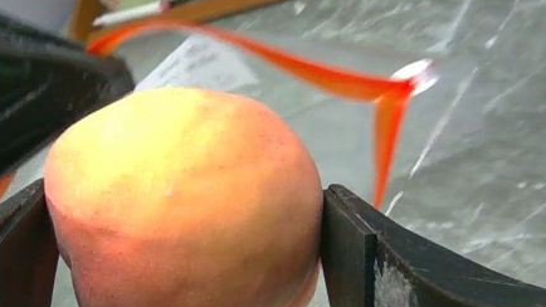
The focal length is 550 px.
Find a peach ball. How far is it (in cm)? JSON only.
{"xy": [180, 220], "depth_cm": 11.2}
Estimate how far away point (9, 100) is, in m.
0.215
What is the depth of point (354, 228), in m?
0.111
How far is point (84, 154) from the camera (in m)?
0.122
